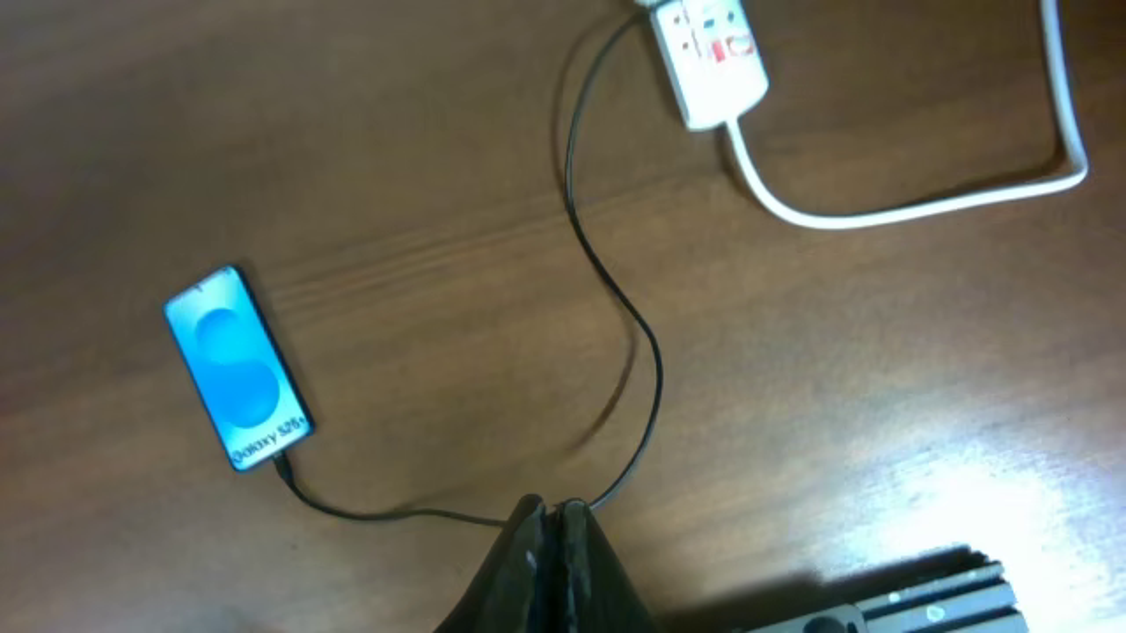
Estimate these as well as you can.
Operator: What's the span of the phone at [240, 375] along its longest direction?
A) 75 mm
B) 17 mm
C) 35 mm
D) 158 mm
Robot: D
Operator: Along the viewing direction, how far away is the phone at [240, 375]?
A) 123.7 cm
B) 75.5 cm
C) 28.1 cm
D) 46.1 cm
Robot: D
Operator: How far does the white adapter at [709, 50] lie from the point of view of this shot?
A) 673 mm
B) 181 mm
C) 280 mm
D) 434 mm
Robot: D
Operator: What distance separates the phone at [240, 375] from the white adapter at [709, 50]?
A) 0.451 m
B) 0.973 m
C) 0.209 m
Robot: A
